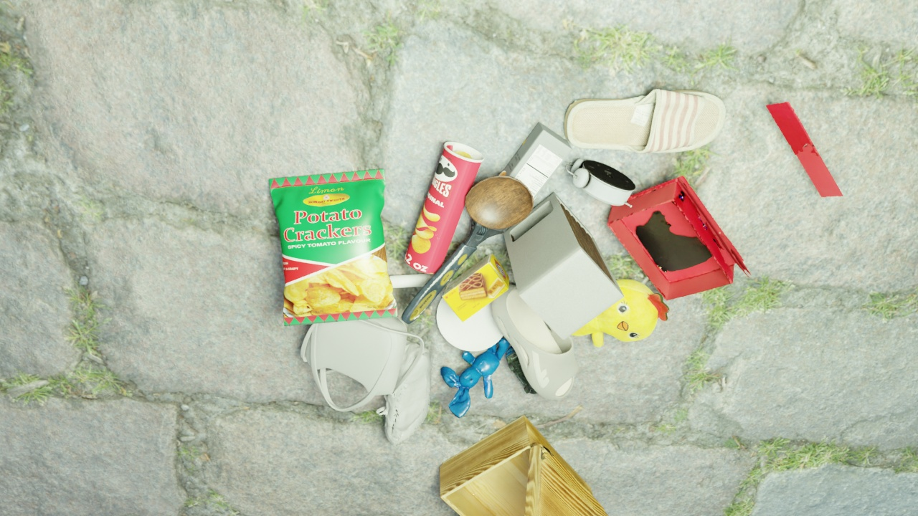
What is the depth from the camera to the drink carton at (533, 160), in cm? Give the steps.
Opposite edges: (557, 134), (519, 181)
Actual span across the line of sight ≈ 10.0 cm
Span in pixels = √((557 - 519)² + (181 - 134)²) = 60 px
Focal length ≈ 660 px
Distance = focal length · actual span / span in pixels = 660 · 10.0 / 60 = 110.0 cm
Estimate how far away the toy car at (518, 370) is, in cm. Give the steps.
Opposite edges: (509, 347), (533, 394)
Actual span across the line of sight ≈ 10.4 cm
Span in pixels = √((533 - 509)² + (394 - 347)²) = 53 px
Distance = focal length · actual span / span in pixels = 660 · 10.4 / 53 = 129.5 cm
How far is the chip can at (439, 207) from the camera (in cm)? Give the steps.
Opposite edges: (465, 145), (421, 272)
Actual span across the line of sight ≈ 23.0 cm
Span in pixels = √((465 - 421)² + (272 - 145)²) = 134 px
Distance = focal length · actual span / span in pixels = 660 · 23.0 / 134 = 113.3 cm
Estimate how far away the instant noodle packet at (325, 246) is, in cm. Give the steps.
Opposite edges: (326, 173), (339, 320)
Actual span across the line of sight ≈ 25.2 cm
Span in pixels = √((339 - 326)² + (320 - 173)²) = 148 px
Distance = focal length · actual span / span in pixels = 660 · 25.2 / 148 = 112.4 cm
